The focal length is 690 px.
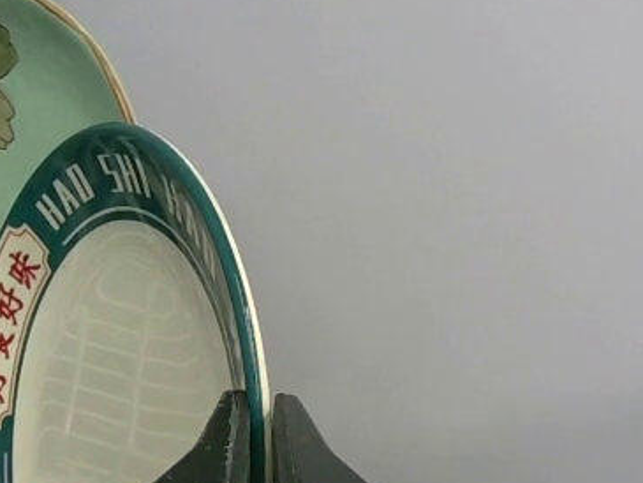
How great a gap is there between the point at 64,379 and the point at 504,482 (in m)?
0.413

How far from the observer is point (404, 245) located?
1.593 ft

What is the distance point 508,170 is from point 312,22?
6.03 inches

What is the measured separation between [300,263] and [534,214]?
0.165 meters

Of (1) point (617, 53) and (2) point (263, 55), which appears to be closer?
(1) point (617, 53)

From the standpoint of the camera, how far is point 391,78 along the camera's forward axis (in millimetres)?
448

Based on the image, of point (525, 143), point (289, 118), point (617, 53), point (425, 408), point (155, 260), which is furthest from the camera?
point (425, 408)

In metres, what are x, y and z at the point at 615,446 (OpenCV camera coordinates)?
(0.212, 0.148, 0.498)

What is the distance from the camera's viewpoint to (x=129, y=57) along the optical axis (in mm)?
488

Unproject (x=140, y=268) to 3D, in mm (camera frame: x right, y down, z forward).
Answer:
(-54, 8, 204)

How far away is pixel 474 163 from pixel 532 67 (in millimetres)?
64

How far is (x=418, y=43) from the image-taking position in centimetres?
43.6

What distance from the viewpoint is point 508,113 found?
1.435 ft

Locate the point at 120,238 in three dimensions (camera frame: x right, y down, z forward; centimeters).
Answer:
(-6.1, -0.1, 20.9)

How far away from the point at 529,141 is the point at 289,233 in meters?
0.172

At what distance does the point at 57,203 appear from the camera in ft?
0.732

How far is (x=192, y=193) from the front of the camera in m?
0.165

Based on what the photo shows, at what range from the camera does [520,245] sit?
1.524ft

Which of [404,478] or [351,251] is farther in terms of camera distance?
[404,478]

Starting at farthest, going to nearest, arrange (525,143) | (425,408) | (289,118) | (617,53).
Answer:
(425,408) → (289,118) → (525,143) → (617,53)

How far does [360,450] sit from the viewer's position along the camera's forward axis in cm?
56.1

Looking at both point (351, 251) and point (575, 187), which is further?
point (351, 251)

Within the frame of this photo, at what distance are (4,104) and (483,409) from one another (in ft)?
1.271
